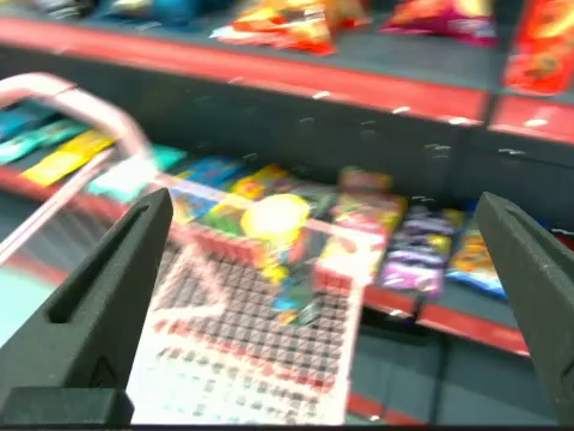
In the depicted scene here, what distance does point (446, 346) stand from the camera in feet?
3.487

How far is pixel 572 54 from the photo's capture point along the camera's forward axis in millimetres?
406

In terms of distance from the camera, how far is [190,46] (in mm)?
592

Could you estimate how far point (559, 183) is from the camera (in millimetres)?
784

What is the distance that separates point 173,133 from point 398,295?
2.460 feet

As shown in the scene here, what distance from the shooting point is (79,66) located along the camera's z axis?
1.078 m

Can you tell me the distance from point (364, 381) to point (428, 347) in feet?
0.690

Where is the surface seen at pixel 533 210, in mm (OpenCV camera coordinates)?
(543, -11, 832)

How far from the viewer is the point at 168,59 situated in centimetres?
61.5

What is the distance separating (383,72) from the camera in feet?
1.603

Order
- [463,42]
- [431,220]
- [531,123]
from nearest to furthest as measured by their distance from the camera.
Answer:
[531,123], [463,42], [431,220]

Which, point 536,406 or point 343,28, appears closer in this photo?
point 343,28

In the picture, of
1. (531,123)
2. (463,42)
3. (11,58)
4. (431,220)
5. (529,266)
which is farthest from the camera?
(11,58)

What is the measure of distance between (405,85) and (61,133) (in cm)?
105.5

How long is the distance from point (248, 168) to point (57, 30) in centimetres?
49.4

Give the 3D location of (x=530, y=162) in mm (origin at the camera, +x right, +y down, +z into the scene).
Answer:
(499, -109, 778)

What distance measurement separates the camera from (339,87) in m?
0.520

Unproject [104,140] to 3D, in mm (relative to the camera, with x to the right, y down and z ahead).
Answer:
(-512, -209, 1107)

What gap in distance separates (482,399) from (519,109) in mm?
837

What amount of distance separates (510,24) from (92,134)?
105.7 centimetres

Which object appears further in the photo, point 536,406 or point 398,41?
point 536,406

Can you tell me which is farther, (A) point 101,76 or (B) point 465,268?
(A) point 101,76

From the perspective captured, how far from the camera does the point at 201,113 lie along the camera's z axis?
1.021m
